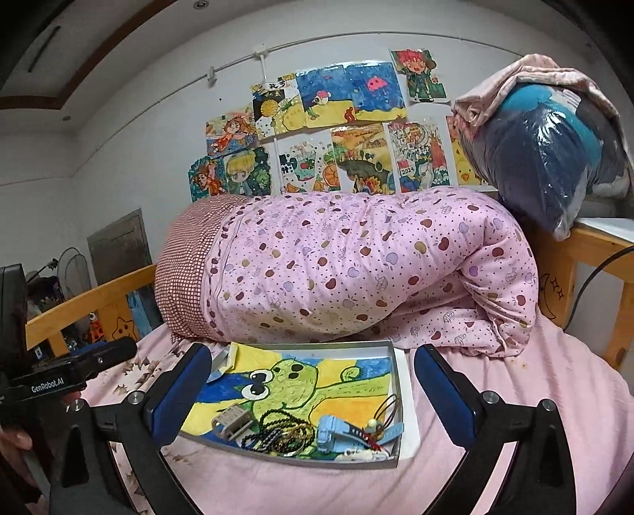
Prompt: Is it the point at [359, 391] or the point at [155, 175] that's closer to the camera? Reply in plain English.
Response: The point at [359, 391] is closer.

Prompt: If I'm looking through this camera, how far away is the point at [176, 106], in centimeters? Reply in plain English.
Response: Close to 105.8 cm.

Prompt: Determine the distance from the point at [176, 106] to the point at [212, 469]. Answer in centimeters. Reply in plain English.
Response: That's roughly 170.3 cm.

